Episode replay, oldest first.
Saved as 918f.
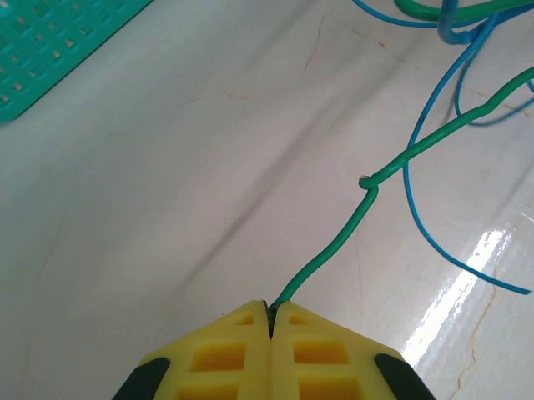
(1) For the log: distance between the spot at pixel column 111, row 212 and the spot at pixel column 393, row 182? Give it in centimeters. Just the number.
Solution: 13.9
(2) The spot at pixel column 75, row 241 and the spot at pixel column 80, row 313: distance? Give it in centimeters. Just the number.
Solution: 3.4
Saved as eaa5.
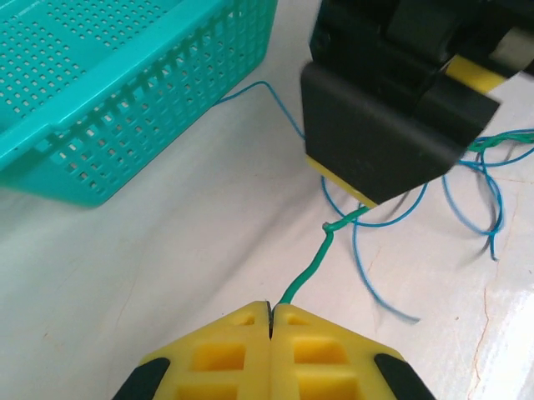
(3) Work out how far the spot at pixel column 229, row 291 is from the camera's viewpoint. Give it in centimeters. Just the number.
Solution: 19.9
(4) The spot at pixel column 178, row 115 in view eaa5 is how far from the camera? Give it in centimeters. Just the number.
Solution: 22.8
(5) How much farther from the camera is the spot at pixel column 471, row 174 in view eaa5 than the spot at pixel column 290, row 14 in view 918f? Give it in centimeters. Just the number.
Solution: 3.5
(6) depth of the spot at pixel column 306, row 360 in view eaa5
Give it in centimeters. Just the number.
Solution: 7.3
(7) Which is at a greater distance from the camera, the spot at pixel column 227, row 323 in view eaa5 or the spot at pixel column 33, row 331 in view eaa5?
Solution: spot at pixel column 33, row 331 in view eaa5
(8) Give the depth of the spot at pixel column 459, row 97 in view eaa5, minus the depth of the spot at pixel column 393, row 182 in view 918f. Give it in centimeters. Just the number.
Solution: -6.6
